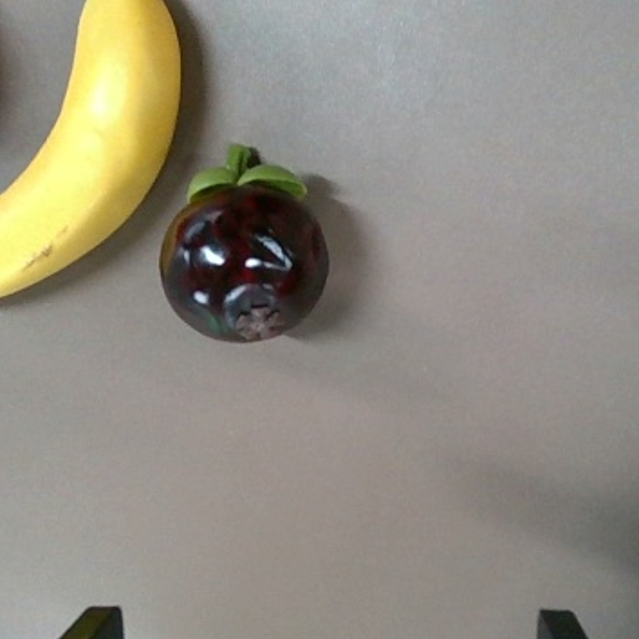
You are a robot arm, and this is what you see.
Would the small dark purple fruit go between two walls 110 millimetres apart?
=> yep
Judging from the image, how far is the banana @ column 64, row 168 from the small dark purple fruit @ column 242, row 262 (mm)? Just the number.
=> 85
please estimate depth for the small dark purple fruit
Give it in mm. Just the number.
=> 238
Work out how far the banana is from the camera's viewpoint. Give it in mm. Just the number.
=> 261
